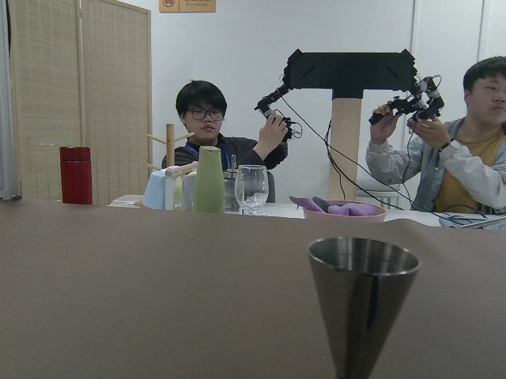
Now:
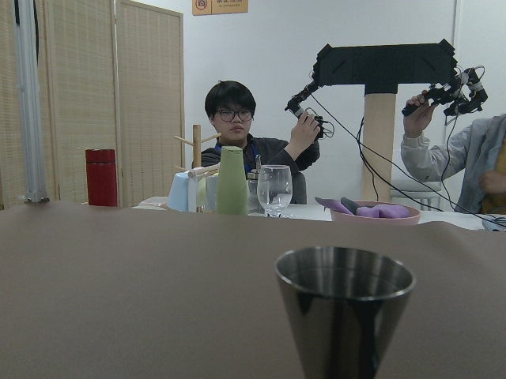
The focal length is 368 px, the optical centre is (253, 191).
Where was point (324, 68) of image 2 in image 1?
[294, 72]
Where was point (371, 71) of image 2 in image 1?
[339, 77]
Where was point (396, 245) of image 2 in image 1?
hidden
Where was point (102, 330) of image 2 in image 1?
[108, 322]
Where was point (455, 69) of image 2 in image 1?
[414, 77]
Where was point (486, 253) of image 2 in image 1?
[447, 246]
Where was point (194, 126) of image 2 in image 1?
[168, 125]
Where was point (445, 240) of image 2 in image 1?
[411, 236]
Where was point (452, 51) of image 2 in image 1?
[412, 61]
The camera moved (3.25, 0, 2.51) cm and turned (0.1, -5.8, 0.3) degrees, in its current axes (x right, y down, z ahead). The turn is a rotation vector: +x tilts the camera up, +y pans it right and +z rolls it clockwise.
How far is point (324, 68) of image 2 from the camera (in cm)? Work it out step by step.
Same point in image 1: (294, 72)
Lens distortion: small
Without the rotation = (294, 72) rotated by (-0.1, 5.8, -0.3) degrees = (332, 70)
Shift in x = 332 - 324 = 8 px, too small to triangulate
Depth by eye ≈ 121.0 cm
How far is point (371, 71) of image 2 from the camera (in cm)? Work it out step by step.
Same point in image 1: (339, 77)
Lens distortion: small
Without the rotation = (339, 77) rotated by (-0.1, 5.8, -0.3) degrees = (379, 74)
Shift in x = 379 - 371 = 8 px, too small to triangulate
Depth by eye ≈ 117.8 cm
